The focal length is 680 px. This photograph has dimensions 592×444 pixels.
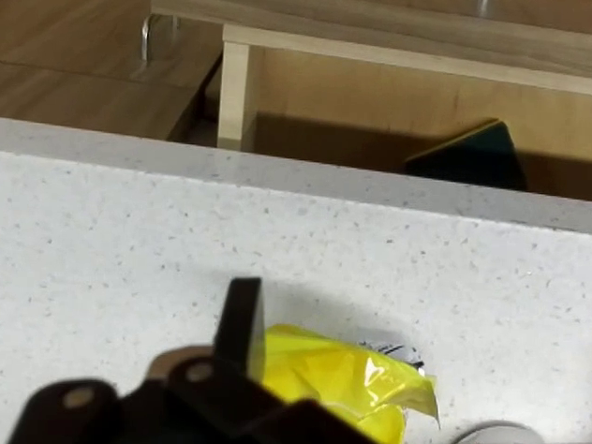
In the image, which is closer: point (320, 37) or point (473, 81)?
point (320, 37)

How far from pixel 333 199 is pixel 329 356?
0.228 ft

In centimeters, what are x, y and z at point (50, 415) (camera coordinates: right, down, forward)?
(-3.6, 2.9, 10.3)

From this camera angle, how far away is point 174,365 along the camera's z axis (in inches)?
4.61

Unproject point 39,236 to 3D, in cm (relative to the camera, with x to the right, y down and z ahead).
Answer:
(-12.1, 0.7, 32.9)

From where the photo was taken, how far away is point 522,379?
1.141ft

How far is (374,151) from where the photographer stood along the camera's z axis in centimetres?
45.8

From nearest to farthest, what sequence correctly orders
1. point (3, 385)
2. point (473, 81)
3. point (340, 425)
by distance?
point (340, 425) → point (3, 385) → point (473, 81)

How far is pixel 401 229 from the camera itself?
12.25 inches

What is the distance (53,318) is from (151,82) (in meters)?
0.208

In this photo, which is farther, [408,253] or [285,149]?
[285,149]

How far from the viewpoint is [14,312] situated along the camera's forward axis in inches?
13.86

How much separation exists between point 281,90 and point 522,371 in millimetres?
226

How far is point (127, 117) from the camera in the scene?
438 millimetres

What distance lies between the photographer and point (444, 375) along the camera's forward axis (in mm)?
350

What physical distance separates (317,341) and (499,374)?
11.9 cm

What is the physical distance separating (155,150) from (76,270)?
2.78 inches

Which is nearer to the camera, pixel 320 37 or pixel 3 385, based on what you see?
pixel 320 37

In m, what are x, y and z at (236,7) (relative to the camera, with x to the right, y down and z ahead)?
(-0.027, -0.098, 0.315)

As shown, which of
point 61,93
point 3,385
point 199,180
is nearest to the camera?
point 199,180

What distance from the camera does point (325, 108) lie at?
0.447 meters

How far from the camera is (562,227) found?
308 mm

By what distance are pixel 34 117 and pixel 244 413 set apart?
1.204 ft
